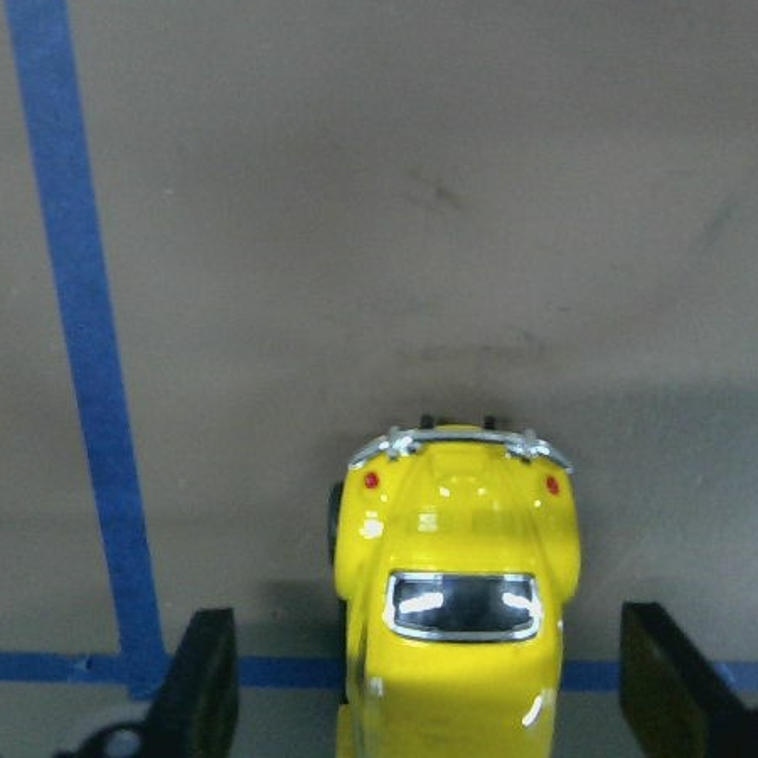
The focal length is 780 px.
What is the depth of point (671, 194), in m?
0.137
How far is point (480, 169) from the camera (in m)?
0.136
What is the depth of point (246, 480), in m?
0.164
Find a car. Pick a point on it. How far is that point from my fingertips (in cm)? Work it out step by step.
Where the fingertips would meet: at (426, 641), depth ≈ 16.0 cm
Car: at (455, 539), depth ≈ 13.4 cm
Ahead = object depth - fingertip depth = 13.4 - 16.0 = -2.6 cm
Right of the fingertips ≈ 0.3 cm
Down from the fingertips ≈ -2.7 cm
Total distance = √(ahead² + right² + down²) = √((-2.6)² + 0.3² + (-2.7)²) = 3.8 cm
